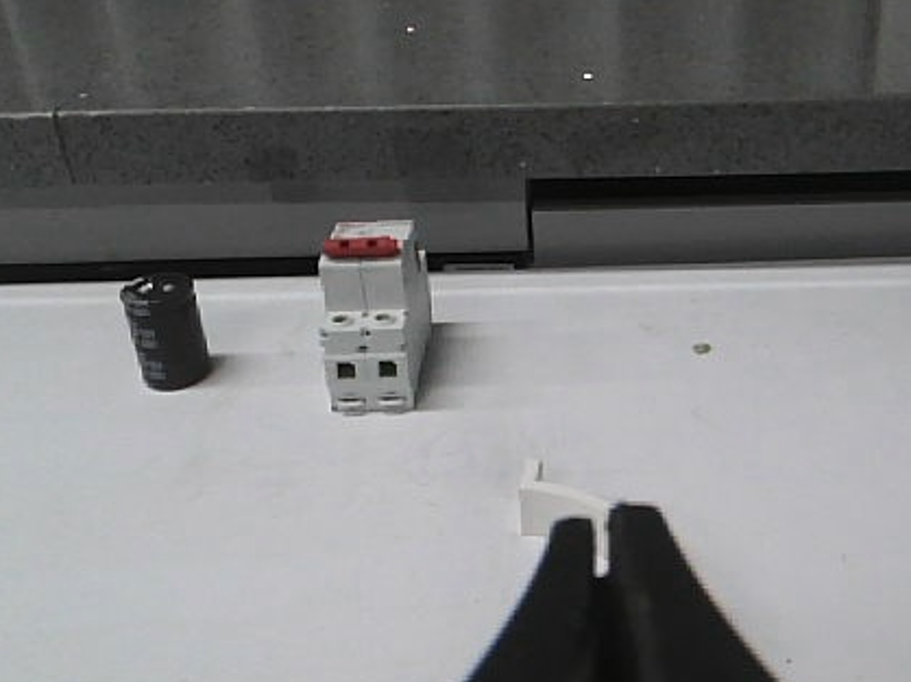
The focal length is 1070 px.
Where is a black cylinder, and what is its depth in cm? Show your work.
Position in the image: (160, 303)
Opposite edges: (153, 274), (181, 388)
Size in pixels = sqrt((181 - 153)^2 + (388 - 274)^2) = 117 px
Actual size: about 5.3 cm
Depth = focal length * actual size / size in pixels = 1070 * 5.3 / 117 = 48.5 cm
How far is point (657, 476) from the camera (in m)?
0.424
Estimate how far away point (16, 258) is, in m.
0.586
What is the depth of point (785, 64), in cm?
58.5
